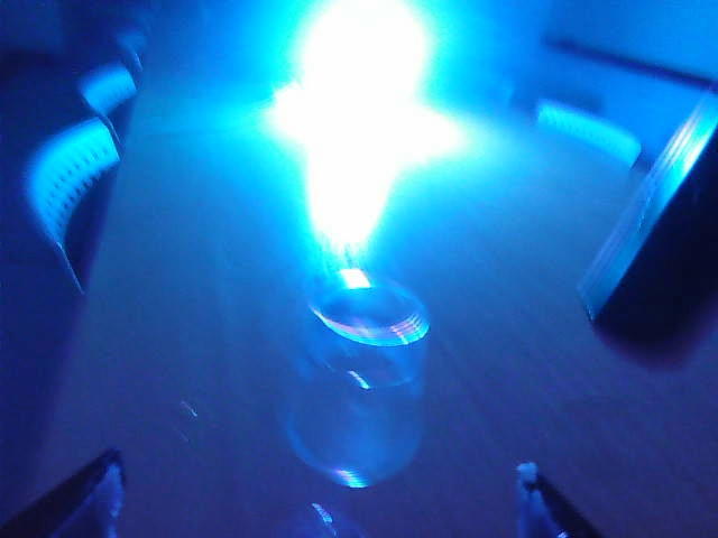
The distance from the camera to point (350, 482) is 421 mm.
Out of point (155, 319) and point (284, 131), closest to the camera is point (155, 319).
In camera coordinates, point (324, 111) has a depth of 1500 mm.
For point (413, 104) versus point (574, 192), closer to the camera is point (574, 192).
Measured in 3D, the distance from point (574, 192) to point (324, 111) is 752 mm.
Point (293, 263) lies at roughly 716 mm from the camera.
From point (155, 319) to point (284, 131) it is 798 mm.
